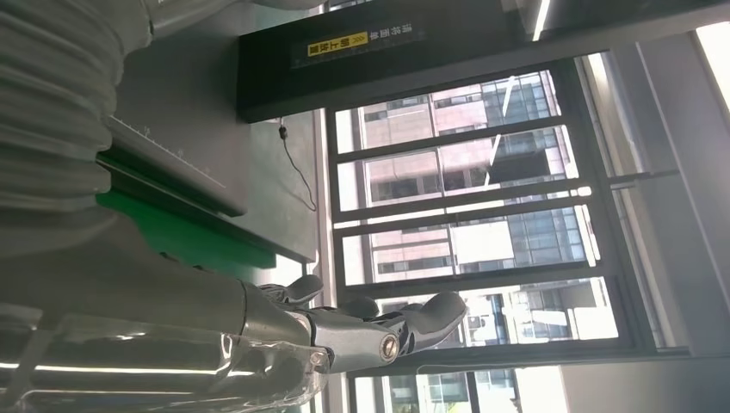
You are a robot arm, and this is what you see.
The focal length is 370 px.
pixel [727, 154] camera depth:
2.6 m
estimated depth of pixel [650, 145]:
3.0 m
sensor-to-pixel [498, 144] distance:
3.6 m
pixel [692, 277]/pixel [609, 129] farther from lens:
Pixel [609, 129]
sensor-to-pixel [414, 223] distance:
3.6 m
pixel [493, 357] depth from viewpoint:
3.1 m
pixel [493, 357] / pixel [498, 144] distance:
2.0 m
